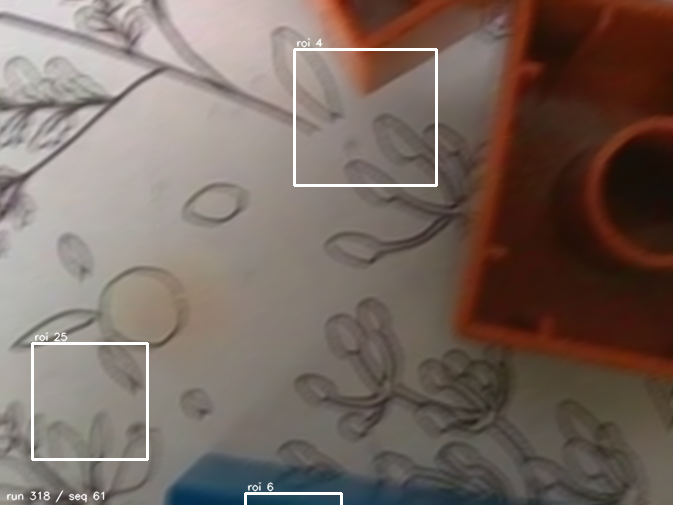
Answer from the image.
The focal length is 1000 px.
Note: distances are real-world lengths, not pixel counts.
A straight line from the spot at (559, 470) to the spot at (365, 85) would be 5 centimeters long.
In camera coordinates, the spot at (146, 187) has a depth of 11 centimeters.
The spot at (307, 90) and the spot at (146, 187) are 2 centimeters apart.
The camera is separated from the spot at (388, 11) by 11 centimeters.
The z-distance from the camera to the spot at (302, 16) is 11 centimeters.
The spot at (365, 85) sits 10 centimeters from the camera.
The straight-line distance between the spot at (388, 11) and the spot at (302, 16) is 1 centimeter.
